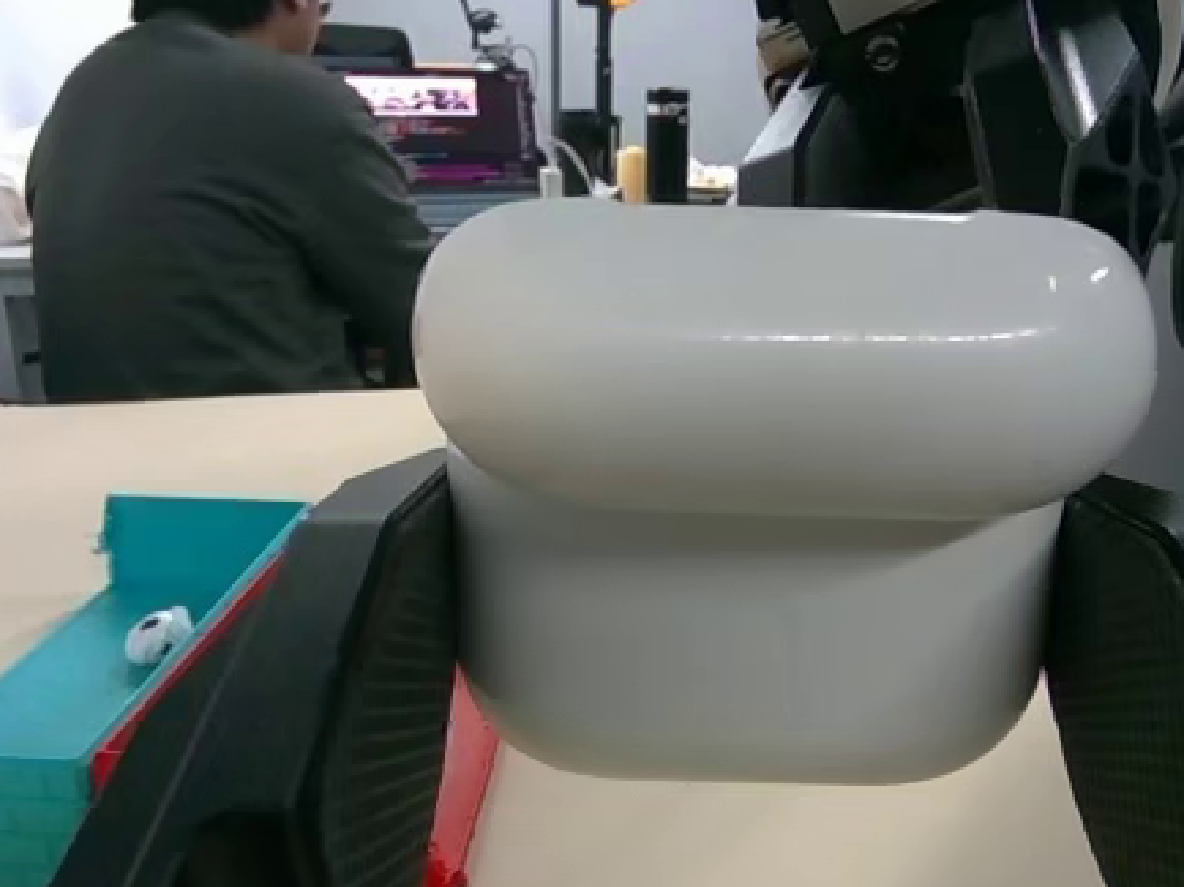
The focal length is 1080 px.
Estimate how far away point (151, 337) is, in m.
0.91
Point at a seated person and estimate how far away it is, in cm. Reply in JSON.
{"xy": [222, 197], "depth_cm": 90.4}
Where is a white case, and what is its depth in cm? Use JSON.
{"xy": [789, 498], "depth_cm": 7.8}
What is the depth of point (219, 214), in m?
0.90
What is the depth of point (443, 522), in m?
0.09
